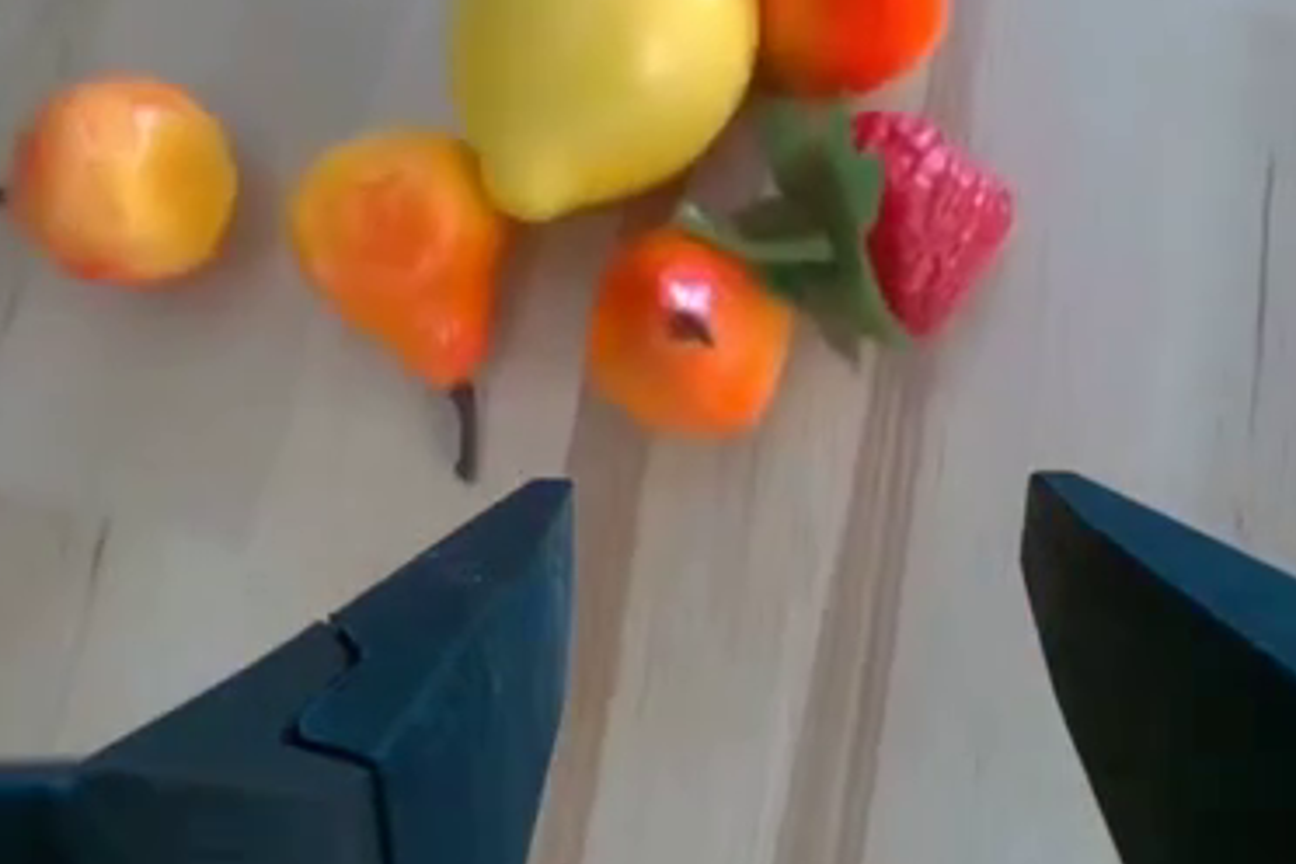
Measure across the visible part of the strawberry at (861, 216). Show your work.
True size ≈ 3.6 cm
Edges: (763, 140), (961, 295)
Size in the image = √((961 - 763)² + (295 - 140)²) = 251 px
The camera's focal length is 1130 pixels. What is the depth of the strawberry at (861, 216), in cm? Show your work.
Depth = focal length · true size / size in the image = 1130 · 3.6 / 251 = 16.2 cm
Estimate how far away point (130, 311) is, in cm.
17.5
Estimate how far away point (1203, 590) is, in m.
0.078
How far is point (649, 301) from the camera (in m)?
0.149
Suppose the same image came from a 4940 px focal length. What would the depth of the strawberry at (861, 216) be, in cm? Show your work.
Depth = focal length · true size / size in the image = 4940 · 3.6 / 251 = 70.9 cm
